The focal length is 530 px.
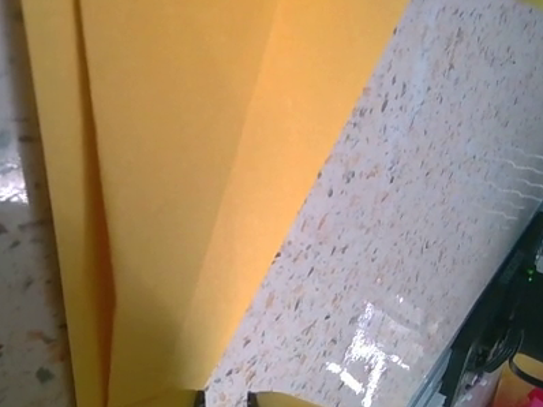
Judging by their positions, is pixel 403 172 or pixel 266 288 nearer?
pixel 266 288

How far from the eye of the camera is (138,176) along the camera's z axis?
66mm

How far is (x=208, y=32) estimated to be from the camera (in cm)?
6.8

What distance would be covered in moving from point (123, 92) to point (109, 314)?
3.0 centimetres

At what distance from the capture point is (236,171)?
84 millimetres

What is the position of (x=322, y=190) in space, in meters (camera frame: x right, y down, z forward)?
(0.011, -0.003, 0.115)

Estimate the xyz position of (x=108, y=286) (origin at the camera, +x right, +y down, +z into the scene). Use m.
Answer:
(-0.022, 0.011, 0.068)

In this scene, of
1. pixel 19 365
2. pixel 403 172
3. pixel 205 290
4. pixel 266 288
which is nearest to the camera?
pixel 19 365

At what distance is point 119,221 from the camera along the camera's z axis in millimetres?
66

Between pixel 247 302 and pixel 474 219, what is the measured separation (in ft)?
0.616

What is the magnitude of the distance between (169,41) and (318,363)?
0.112m

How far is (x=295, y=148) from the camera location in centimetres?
9.8

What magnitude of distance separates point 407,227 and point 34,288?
0.136 metres

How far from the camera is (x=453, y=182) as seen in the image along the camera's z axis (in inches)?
8.08

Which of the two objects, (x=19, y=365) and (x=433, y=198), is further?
(x=433, y=198)

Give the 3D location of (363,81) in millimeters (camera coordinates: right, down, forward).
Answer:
(19, -25, 112)

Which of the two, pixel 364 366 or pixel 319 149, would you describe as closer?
pixel 319 149

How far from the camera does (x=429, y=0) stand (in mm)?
127

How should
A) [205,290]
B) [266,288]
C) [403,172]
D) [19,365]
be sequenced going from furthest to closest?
[403,172], [266,288], [205,290], [19,365]

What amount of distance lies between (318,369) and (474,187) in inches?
4.92

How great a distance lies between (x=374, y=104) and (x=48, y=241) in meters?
0.084

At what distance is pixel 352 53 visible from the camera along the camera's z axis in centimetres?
10.4

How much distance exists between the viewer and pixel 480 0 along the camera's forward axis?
0.159 metres
